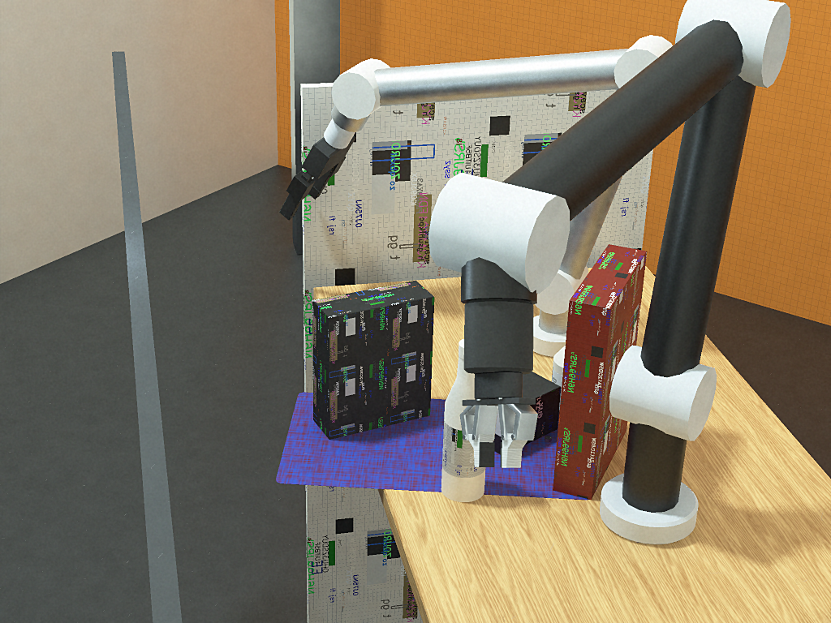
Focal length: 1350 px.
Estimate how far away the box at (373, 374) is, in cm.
204.4
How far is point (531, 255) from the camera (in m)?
1.289
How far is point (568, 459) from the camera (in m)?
1.849
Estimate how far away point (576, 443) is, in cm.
183.3
